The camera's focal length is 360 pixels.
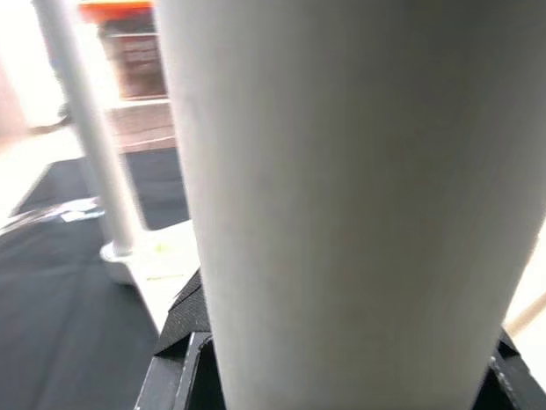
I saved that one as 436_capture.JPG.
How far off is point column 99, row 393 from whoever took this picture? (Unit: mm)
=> around 288 mm
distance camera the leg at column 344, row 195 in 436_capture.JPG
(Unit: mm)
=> around 41 mm
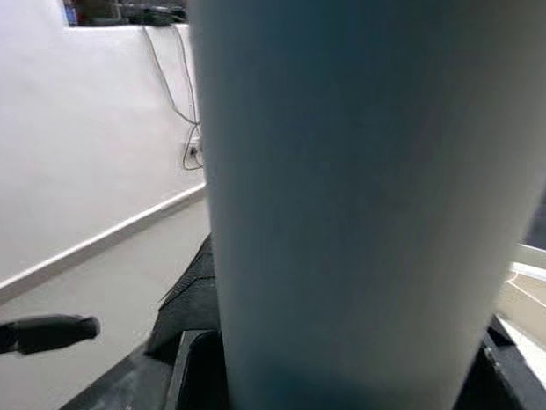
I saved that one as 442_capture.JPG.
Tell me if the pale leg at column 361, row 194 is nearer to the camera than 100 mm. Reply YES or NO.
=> YES
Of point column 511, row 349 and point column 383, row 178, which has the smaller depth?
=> point column 383, row 178
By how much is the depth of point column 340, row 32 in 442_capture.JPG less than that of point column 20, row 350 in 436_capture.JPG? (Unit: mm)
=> 290 mm
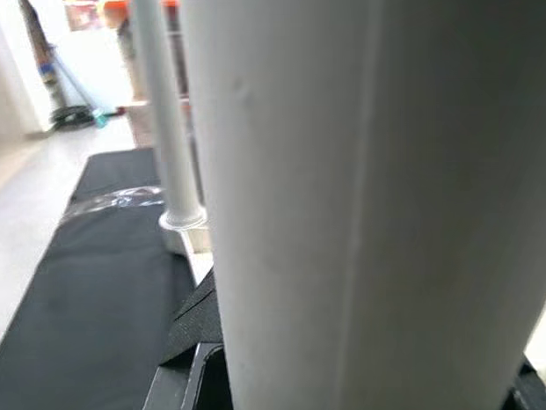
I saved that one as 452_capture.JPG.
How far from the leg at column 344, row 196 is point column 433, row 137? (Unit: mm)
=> around 12 mm
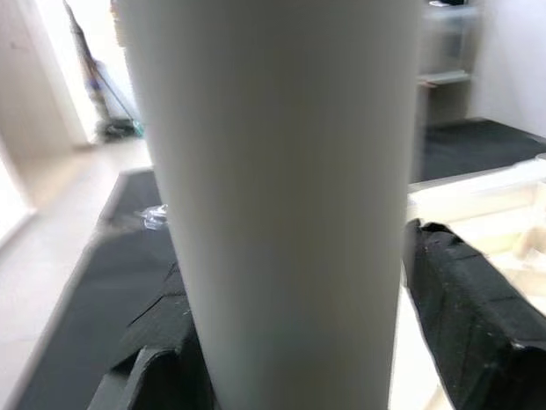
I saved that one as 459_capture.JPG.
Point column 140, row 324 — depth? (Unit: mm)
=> around 64 mm
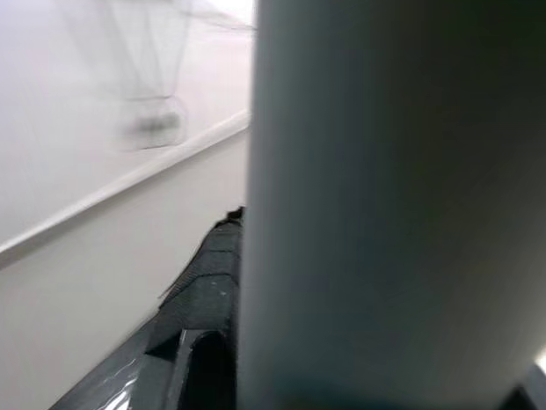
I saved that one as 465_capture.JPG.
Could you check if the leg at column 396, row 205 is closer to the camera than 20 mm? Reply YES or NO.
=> NO
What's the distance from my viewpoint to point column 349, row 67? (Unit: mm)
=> around 43 mm
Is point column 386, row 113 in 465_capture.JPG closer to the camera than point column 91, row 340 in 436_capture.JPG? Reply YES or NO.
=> YES
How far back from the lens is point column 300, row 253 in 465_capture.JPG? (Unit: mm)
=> around 55 mm
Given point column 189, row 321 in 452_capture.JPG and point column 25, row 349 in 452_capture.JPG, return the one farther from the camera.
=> point column 25, row 349 in 452_capture.JPG
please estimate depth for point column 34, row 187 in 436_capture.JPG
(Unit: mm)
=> around 611 mm
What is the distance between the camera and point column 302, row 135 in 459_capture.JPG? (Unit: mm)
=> around 45 mm
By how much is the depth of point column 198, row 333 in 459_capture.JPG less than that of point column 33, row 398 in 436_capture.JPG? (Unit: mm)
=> 226 mm
